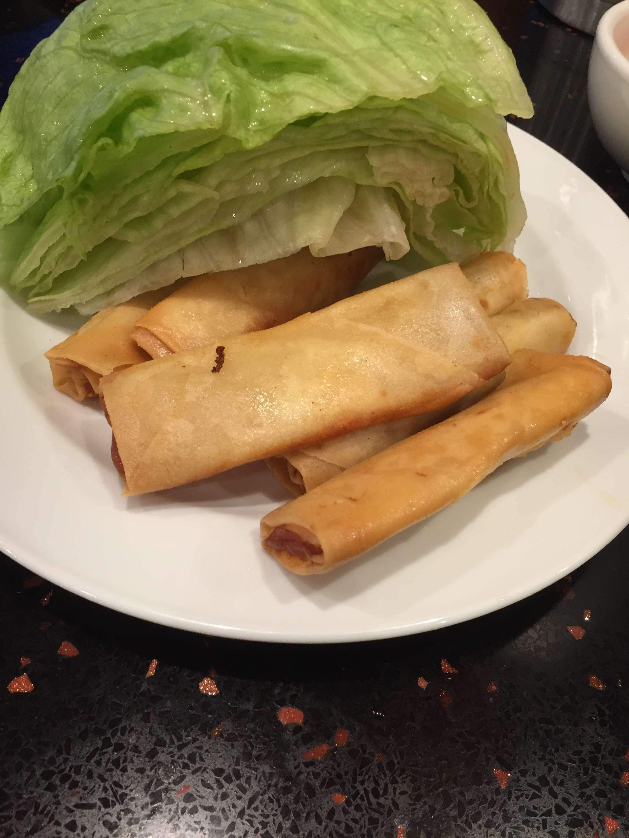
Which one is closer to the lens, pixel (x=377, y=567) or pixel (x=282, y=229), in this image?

pixel (x=377, y=567)

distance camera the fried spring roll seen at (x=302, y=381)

23.8 centimeters

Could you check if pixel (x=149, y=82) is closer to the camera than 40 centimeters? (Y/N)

Y

